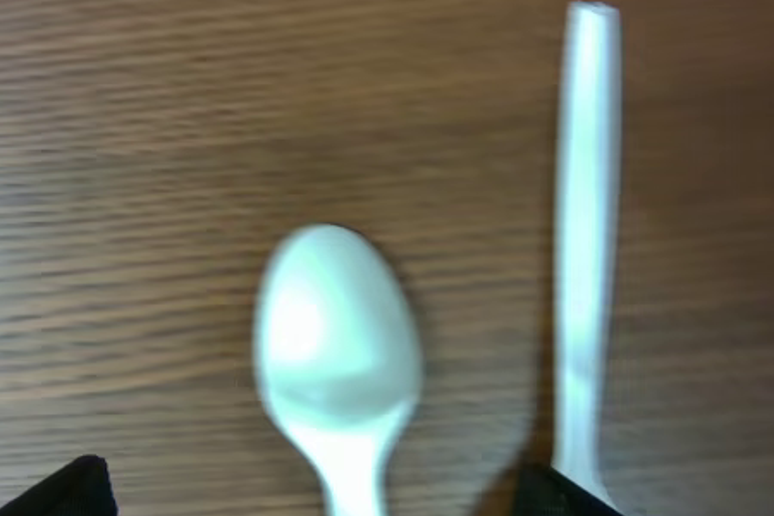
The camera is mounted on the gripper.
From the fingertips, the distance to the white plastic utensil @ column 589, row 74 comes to 104 millimetres.
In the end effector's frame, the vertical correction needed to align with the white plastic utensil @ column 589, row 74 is 62 millimetres up.
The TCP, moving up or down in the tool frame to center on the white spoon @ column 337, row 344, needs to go 7 millimetres up.
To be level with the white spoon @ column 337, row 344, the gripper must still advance 34 millimetres.
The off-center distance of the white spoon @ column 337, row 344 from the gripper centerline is 6 millimetres right.
